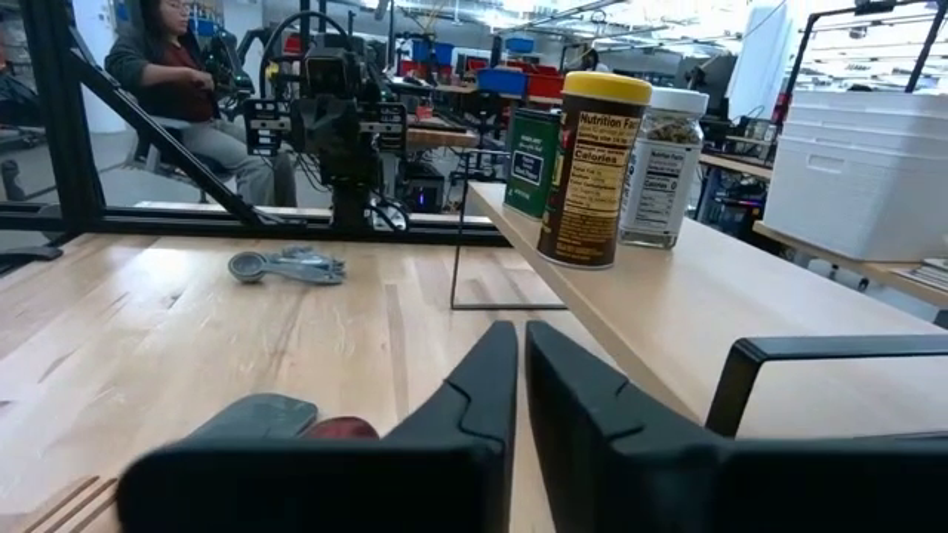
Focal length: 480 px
the yellow-lidded jar at (x=608, y=98) longest dimension ... 10.4 centimetres
the yellow-lidded jar at (x=608, y=98) width estimate ... 3.9 centimetres
